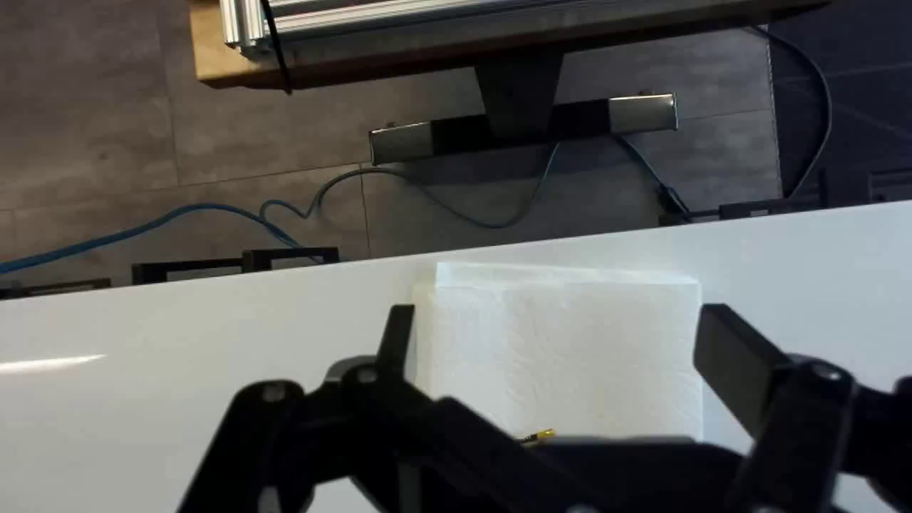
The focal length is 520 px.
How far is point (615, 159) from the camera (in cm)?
116.3
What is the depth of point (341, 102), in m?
1.241
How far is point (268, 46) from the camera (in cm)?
40.7
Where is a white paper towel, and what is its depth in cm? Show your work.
Position in the image: (556, 344)
Edge pixels: (556, 432), (559, 268)
Size in pixels = sqrt((559 - 556)**2 + (432 - 268)**2) = 164 px
Physical size ~ 10.4 cm
Distance from the camera = focal length * physical size / size in pixels = 520 * 10.4 / 164 = 33.0 cm
